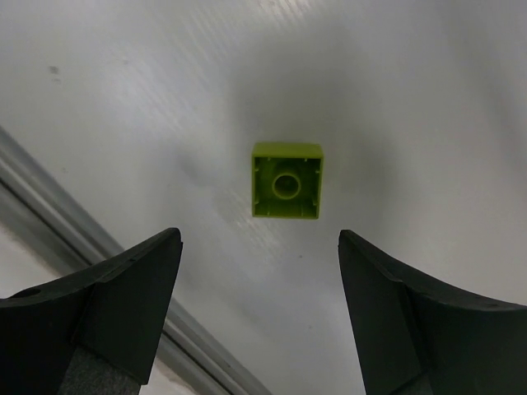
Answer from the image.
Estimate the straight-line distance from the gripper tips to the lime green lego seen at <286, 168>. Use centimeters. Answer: 3.4 centimeters
